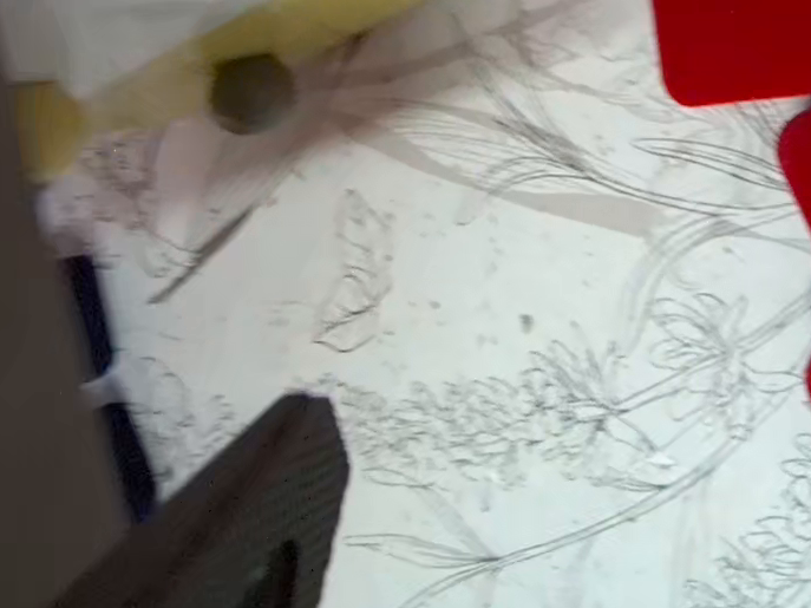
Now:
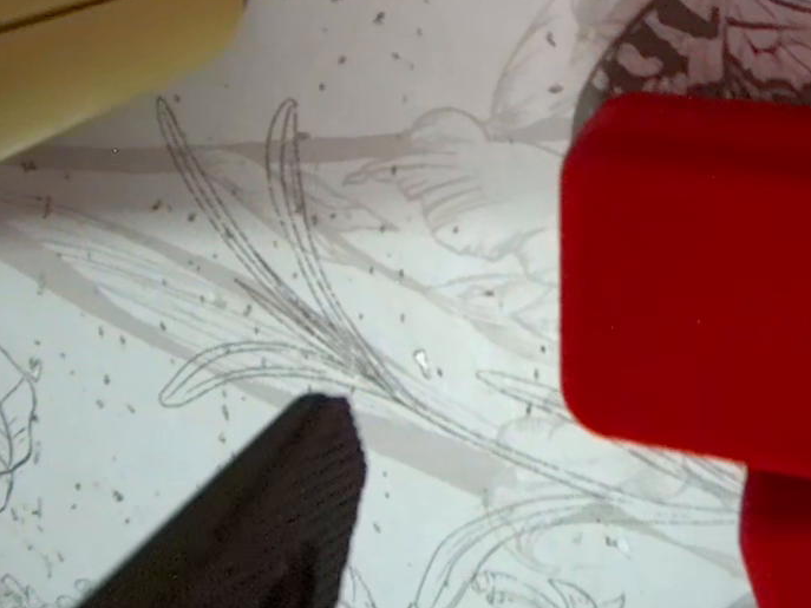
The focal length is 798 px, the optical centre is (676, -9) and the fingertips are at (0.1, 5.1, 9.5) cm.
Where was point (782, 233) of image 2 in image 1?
out of view
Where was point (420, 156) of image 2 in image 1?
[585, 3]
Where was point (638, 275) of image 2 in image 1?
out of view
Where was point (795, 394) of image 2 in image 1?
[788, 42]
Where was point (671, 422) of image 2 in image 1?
[723, 82]
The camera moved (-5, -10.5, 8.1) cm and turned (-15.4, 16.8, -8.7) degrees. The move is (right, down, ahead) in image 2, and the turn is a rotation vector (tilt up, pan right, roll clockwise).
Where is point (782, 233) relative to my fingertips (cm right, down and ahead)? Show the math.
In image 1: out of view, so can't triangulate
Depth ≈ 12.2 cm
Right of the camera ≈ 1.6 cm
Down from the camera ≈ 3.5 cm
Offset = (right, down, depth) − fingertips = (1.6, 3.5, 12.2) − (0.1, 5.1, 9.5) = (1.5, -1.6, 2.7) cm
Is that point where the fingertips would close? no
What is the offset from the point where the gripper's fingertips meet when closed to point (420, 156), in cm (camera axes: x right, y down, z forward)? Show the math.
In image 1: (585, 3)
Lens distortion: small
With the camera's turn undone = (585, 3) rotated by (15.4, -16.8, 8.7) degrees = (340, -260)
Disparity in y = -260 − 156 = -416 px
Pixels from centre = -260 − (-9) = -251 px
Depth = (focal length × move down − pixels from centre × move ahead) / disparity = (798 × (-10.5) − (-251) × 8.1) / (-416) = (-8379 − (-2033.1)) / (-416) = -6345.9 / (-416) = 15.3 cm
Right of the camera ≈ -4.9 cm
Down from the camera ≈ 3.0 cm
Offset = (right, down, depth) − fingertips = (-4.9, 3.0, 15.3) − (0.1, 5.1, 9.5) = (-5.0, -2.1, 5.8) cm
Is that point where the fingertips would close? no
